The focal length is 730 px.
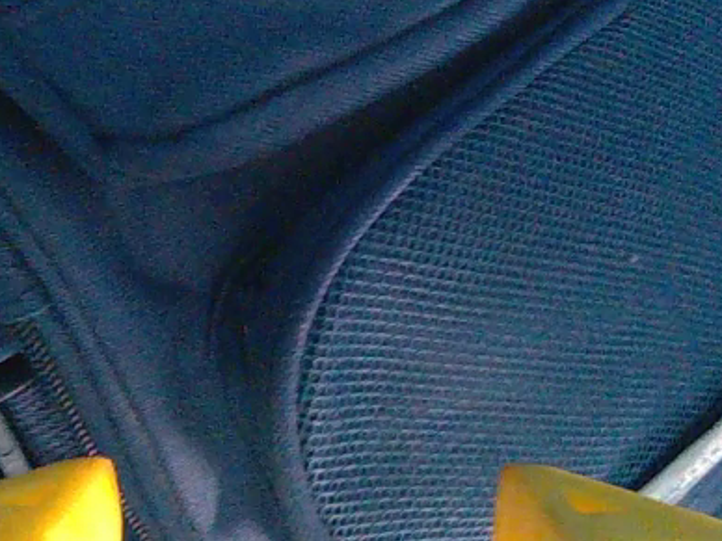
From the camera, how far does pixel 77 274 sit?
0.109m

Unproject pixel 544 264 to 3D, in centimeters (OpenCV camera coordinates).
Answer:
(3.8, -0.1, 15.7)

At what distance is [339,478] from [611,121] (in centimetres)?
10.0

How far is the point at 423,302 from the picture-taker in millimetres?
134

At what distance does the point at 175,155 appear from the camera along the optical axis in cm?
11.0

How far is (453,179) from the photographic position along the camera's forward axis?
134 millimetres

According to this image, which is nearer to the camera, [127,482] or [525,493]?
[525,493]

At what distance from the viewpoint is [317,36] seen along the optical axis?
0.392 ft

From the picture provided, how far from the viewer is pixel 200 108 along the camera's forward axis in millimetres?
111

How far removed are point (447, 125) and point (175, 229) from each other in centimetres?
5.3

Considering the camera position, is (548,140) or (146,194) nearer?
(146,194)

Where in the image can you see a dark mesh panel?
(575, 292)

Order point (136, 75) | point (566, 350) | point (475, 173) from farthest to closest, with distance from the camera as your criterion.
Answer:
point (566, 350), point (475, 173), point (136, 75)

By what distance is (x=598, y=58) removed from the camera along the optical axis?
0.161 metres

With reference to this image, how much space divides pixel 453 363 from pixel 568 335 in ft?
0.123

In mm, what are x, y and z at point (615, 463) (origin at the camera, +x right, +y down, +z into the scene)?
(61, 47, 184)

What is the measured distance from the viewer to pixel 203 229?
0.121 metres

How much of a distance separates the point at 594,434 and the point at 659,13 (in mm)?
101
